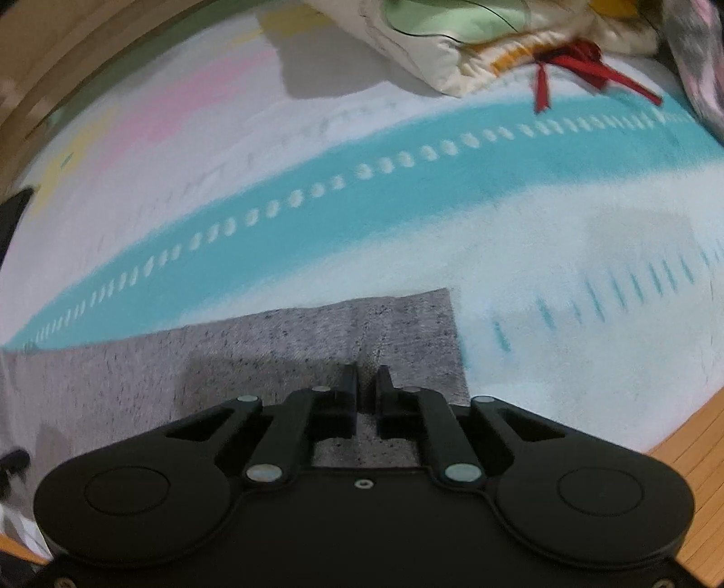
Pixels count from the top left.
The estimated depth of point (124, 132) from the camera is 15.9 in.
The estimated depth of point (507, 55) from the camera is 9.2 in.
The estimated depth of point (188, 61) from the camera is 18.9 in.
The estimated depth of point (462, 106) from the camera is 9.7 in.
The estimated depth of point (545, 59) from the camera is 9.7 in.
